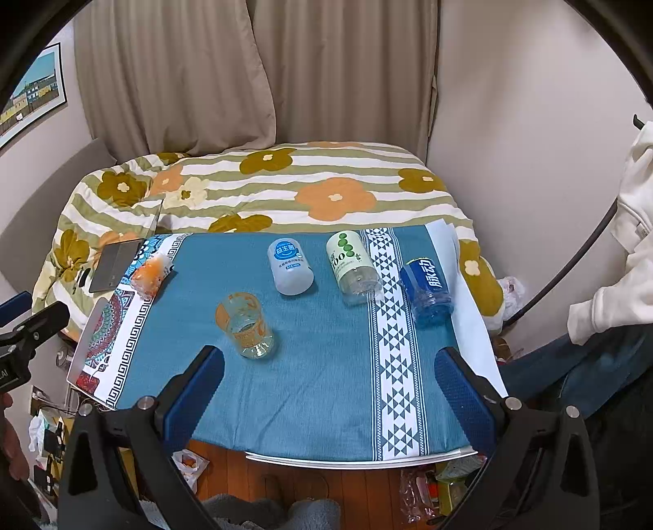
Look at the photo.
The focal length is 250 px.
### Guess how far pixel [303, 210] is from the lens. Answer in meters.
Roughly 0.865 meters

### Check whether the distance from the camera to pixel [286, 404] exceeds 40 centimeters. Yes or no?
No

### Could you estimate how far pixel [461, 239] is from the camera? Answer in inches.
Roughly 26.3 inches

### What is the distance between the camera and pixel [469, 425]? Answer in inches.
Roughly 2.8 inches

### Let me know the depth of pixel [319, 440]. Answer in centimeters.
Roughly 25.8 centimeters

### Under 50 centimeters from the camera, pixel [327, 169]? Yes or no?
No

